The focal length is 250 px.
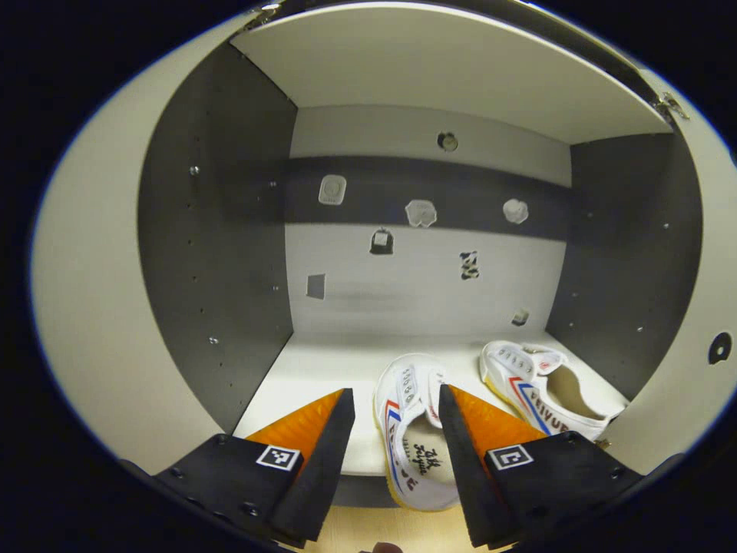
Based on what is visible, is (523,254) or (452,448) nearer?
(452,448)

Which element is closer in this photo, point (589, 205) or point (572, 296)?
point (589, 205)

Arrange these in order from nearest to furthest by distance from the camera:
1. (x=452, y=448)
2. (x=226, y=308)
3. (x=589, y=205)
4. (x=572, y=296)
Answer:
(x=452, y=448) → (x=226, y=308) → (x=589, y=205) → (x=572, y=296)

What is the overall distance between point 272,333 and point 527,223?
430 millimetres

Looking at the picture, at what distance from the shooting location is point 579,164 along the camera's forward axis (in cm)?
26.1

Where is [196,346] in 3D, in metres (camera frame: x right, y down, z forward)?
(-0.138, 0.060, 0.151)

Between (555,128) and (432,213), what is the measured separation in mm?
272

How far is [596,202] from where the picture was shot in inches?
9.56

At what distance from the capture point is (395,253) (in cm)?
35.0

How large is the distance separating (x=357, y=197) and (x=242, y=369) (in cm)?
28.4

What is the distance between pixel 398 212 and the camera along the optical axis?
0.33m

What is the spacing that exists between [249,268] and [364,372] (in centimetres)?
20.9

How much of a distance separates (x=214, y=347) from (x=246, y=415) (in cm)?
10.3

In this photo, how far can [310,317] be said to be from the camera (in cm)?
40.4

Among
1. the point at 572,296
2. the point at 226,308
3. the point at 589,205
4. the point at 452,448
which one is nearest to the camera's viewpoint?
the point at 452,448

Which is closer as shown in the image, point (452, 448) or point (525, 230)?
point (452, 448)

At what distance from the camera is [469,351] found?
0.36 meters

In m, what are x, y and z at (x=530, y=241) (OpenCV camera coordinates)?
(0.259, -0.066, 0.331)

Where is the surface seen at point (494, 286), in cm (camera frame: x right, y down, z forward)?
(20.5, 1.9, 36.2)

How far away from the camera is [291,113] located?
0.887ft

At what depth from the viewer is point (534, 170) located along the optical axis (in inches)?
11.29

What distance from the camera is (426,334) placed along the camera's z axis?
40.7cm

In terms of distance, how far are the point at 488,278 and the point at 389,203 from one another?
20.4cm
